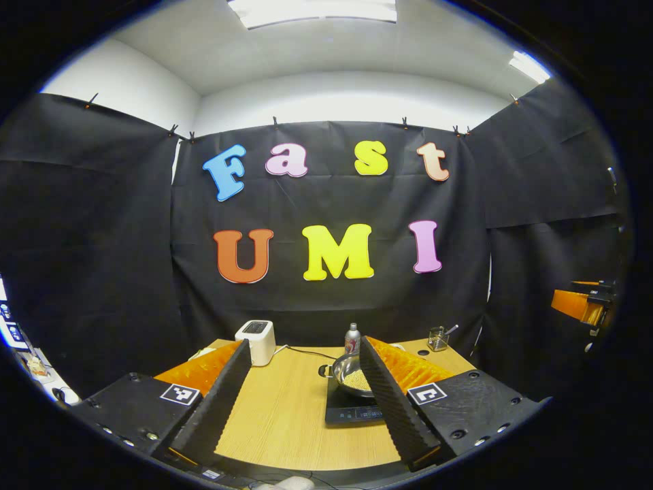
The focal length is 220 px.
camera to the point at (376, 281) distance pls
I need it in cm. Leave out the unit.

106.5

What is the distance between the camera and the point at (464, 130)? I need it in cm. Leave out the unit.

120.2

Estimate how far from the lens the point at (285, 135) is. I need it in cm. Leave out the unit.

114.0

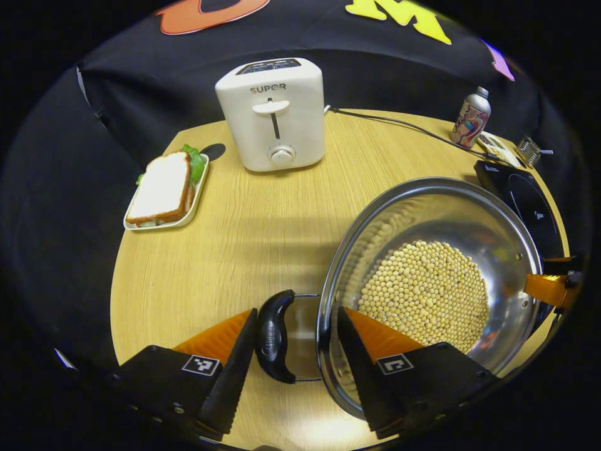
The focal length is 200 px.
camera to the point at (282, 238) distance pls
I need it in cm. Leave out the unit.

22.3

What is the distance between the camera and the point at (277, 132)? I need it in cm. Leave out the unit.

21.0

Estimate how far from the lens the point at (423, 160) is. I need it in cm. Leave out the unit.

28.5

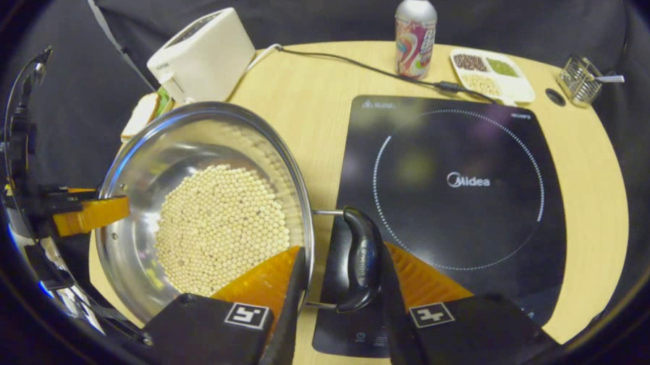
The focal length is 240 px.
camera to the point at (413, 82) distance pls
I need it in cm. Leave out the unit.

34.6

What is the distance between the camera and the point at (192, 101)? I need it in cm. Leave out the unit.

36.8

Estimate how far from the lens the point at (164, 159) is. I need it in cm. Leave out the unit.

22.4

